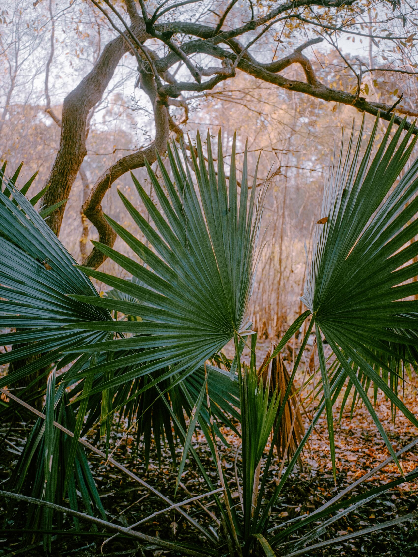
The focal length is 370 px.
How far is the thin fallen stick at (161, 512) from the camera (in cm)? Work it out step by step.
Edges: (103, 542), (223, 488)
Physical size ≈ 35.8 cm
Apparent size = √((223 − 103)² + (542 − 488)²) = 132 px
Distance from the camera = focal length × physical size ÷ apparent size = 370 × 35.8 ÷ 132 = 100.3 cm
